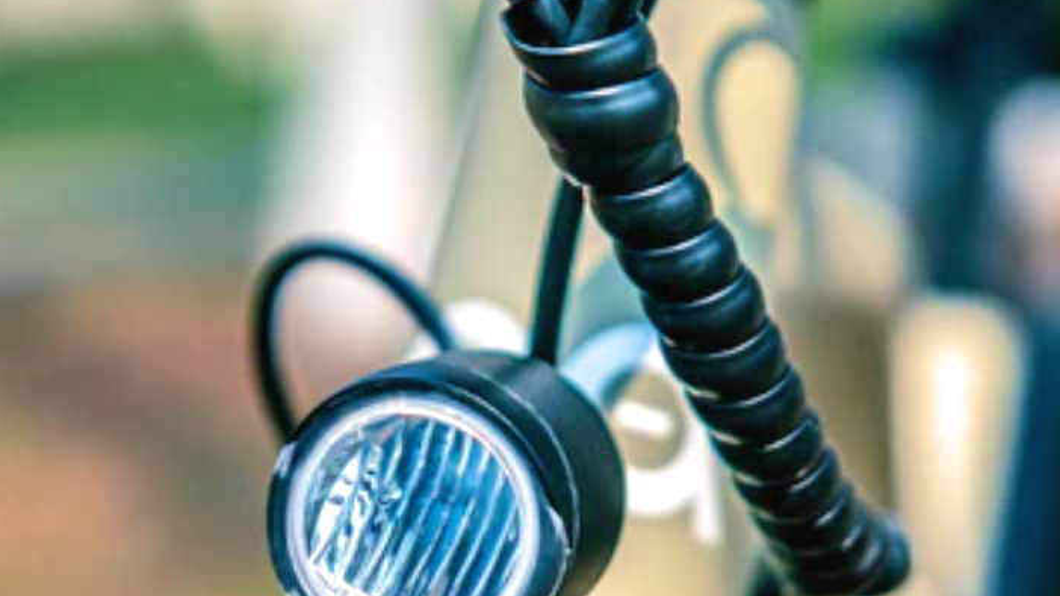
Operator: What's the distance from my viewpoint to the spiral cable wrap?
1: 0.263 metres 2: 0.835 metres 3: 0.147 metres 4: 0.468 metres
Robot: 4
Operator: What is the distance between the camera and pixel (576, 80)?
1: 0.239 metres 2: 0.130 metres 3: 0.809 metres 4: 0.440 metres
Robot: 4
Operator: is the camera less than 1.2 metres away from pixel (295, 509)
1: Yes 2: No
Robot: 1
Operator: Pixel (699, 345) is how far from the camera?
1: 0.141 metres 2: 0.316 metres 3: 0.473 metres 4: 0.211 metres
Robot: 3
